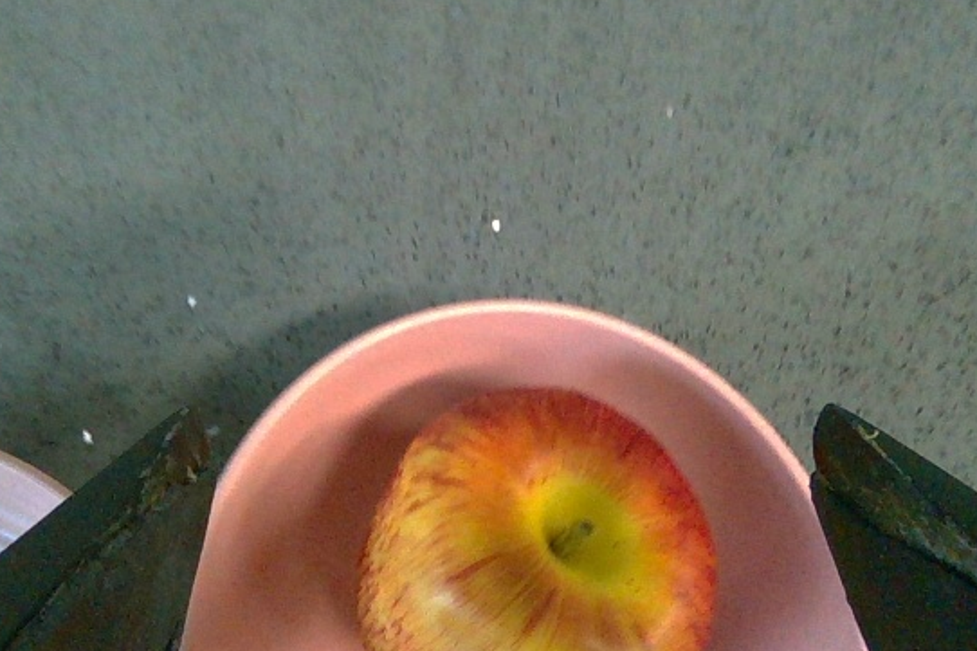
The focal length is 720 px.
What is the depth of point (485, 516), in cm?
13.6
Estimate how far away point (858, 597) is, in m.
0.09
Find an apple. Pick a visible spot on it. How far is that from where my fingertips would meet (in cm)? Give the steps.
Where the fingertips would meet: pixel (497, 416), depth ≈ 10.2 cm
Apple: pixel (539, 550), depth ≈ 13.5 cm
Forward = object depth − fingertip depth = 13.5 − 10.2 = 3.3 cm
Right of the fingertips ≈ 1.1 cm
Down from the fingertips ≈ 3.2 cm
Straight-line distance = √(forward² + right² + down²) = √(3.3² + 1.1² + 3.2²) = 4.7 cm
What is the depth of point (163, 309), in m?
0.23
